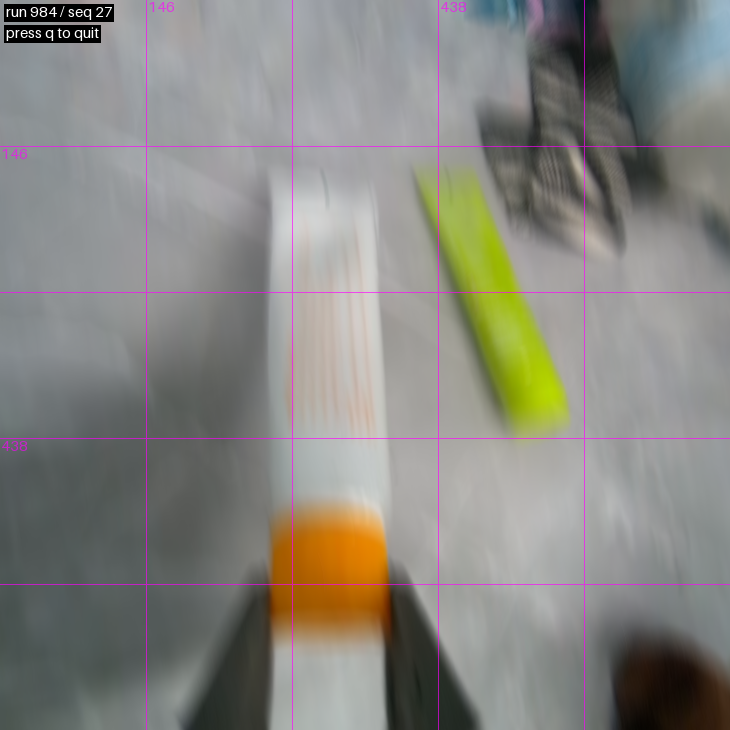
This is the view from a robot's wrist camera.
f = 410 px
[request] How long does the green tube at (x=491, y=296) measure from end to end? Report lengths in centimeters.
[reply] ~15.1 cm
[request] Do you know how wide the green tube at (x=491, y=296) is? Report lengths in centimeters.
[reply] ~3.3 cm
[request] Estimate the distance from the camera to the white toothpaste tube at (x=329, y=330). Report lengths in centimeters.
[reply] ~11.6 cm
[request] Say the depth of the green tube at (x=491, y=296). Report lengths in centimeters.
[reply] ~21.6 cm
